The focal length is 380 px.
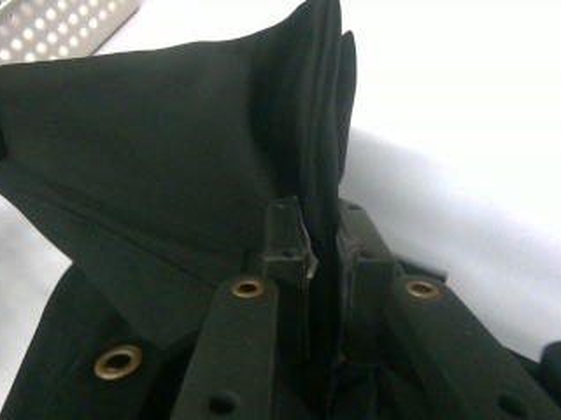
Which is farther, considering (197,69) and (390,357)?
(197,69)

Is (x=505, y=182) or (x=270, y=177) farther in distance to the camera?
(x=505, y=182)

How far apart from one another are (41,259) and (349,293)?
0.901 ft

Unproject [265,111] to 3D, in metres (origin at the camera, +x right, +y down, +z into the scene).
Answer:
(-0.006, -0.037, 0.142)

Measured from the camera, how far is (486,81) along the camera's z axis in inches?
9.22

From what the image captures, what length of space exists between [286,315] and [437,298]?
3.0 centimetres

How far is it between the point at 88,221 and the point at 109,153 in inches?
1.20

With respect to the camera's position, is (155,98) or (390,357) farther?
(155,98)

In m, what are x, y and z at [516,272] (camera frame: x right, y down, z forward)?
(0.108, 0.029, 0.175)

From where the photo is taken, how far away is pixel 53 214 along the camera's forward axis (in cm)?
16.3

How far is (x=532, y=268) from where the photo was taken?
0.174 m

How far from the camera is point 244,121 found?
0.143 m

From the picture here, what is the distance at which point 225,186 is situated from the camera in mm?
145

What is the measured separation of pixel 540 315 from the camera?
164 mm

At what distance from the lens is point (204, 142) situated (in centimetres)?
15.1

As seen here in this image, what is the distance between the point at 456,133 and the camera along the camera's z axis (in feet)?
0.728

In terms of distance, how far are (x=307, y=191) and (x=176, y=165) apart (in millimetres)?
68

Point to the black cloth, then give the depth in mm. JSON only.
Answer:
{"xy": [167, 149], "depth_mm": 158}
